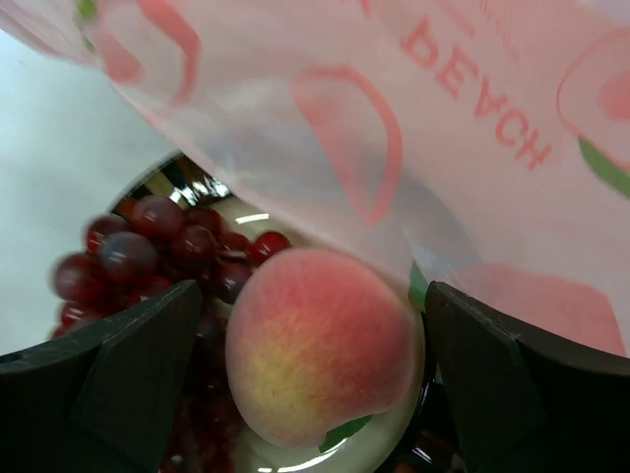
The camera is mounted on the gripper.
> The bag at (440, 138) — left of the gripper or not?
nope
> Along the direction of approach, how far does the bag at (440, 138) lie ahead of the tips? Measure in millimetres. A rough figure will do. Number only.
86
